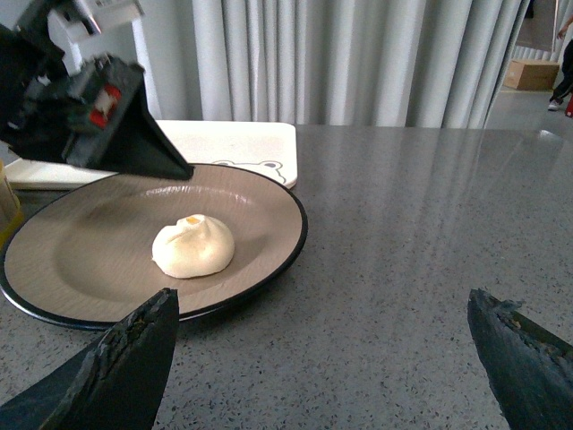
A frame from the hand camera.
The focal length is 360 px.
Q: Test item: indicate whether the plate near x=78, y=268 is located left or right of the gripper.
A: left
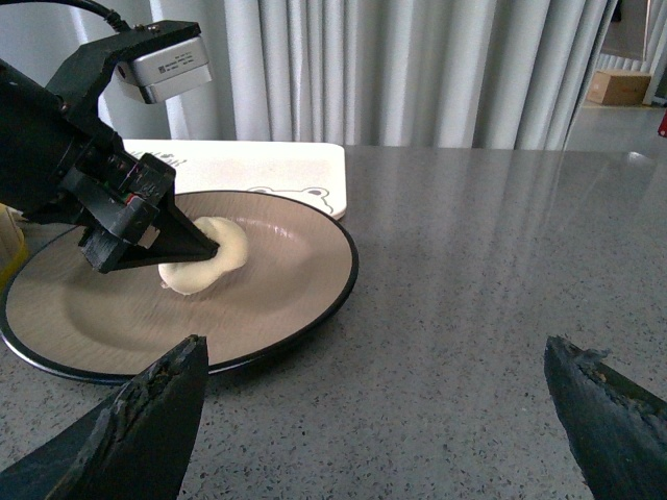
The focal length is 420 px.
Q: Test item: indicate whether the plate near x=79, y=323 is located left or right of the gripper.
A: left
